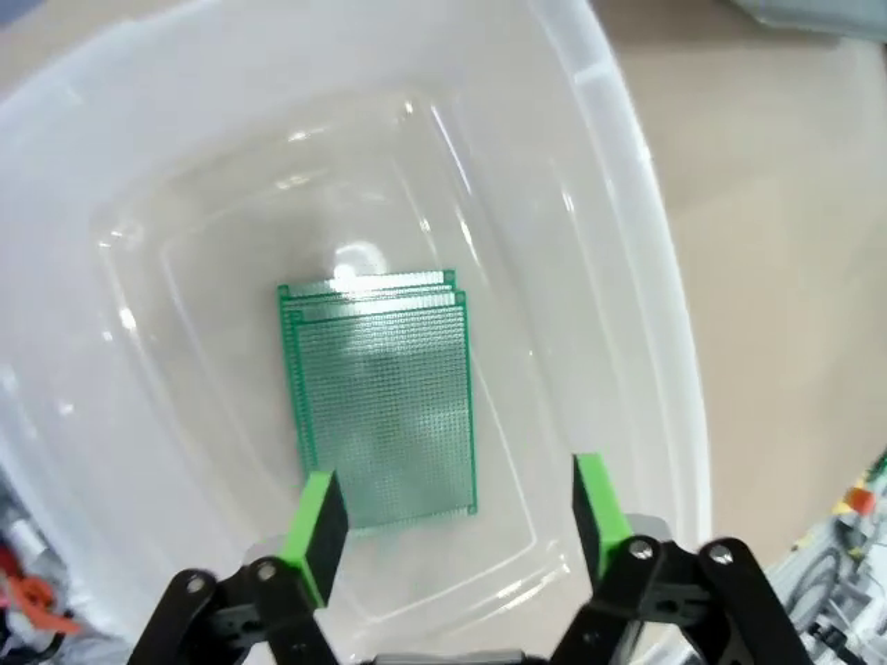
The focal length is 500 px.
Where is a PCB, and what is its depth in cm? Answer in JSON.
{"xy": [381, 402], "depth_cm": 23.6}
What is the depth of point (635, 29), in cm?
23.6
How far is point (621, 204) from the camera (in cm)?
14.9
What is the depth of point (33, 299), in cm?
18.0
